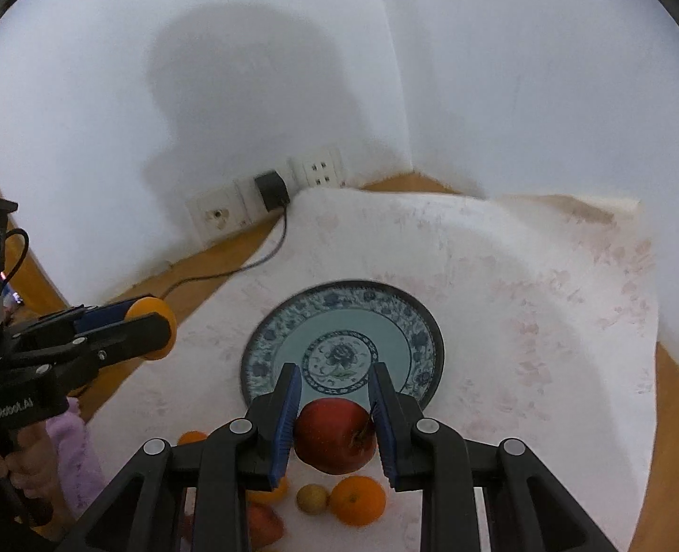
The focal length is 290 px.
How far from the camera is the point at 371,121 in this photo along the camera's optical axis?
18.41 inches

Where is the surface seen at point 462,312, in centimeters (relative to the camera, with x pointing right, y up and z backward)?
(12.0, -3.4, -26.4)

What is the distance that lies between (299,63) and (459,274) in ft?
1.298

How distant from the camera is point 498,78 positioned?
260mm

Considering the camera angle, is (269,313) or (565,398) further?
(269,313)

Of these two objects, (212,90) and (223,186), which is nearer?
(212,90)

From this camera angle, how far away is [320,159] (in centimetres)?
47.2

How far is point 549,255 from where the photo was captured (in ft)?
0.956

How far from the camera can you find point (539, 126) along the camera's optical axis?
0.806ft

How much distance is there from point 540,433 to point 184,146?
21.68 inches

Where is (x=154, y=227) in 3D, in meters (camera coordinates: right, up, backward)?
(-0.312, 0.088, -0.417)

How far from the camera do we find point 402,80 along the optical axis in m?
0.431

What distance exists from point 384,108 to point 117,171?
1.534 feet

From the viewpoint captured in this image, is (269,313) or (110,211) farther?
(110,211)

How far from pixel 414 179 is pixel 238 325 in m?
0.413

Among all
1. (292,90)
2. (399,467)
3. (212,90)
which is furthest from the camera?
(292,90)

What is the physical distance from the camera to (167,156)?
14.52 inches

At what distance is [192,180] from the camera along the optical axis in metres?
0.407

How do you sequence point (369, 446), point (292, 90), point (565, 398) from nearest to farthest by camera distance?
point (369, 446), point (565, 398), point (292, 90)

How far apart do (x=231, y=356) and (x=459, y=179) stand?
1.413 feet

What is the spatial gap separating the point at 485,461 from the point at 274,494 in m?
0.154

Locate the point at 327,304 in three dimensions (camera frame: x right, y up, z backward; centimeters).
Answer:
(-1.3, -2.9, -29.9)

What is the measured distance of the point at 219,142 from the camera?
1.294 ft
